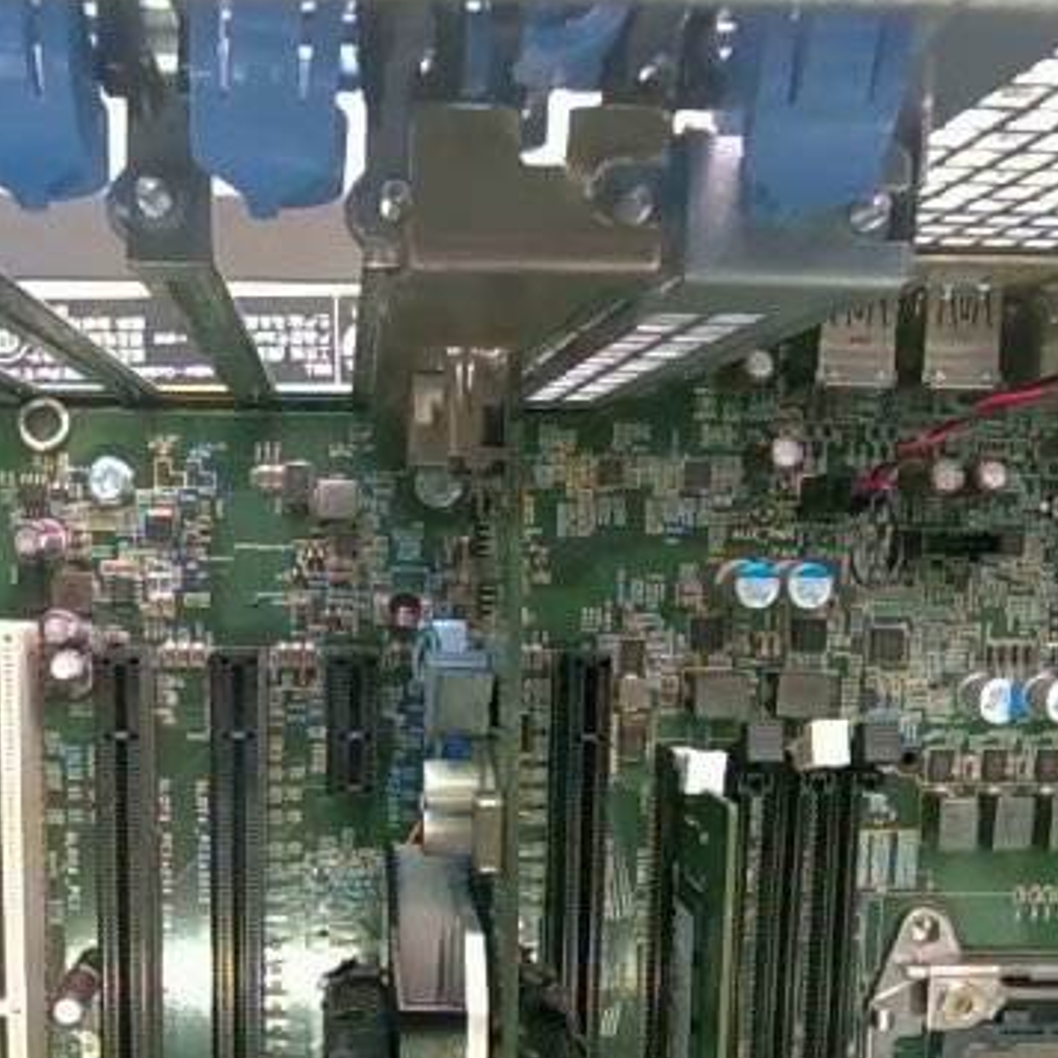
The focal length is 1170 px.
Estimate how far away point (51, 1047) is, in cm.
21.4
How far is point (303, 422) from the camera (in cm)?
20.7
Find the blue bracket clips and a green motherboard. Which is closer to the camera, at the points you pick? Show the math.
Blue bracket clips: at (259, 69), depth ≈ 8.4 cm
Green motherboard: at (288, 899), depth ≈ 21.5 cm
Depths: 8.4 < 21.5
Closer to the camera: blue bracket clips
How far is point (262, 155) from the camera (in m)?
0.09
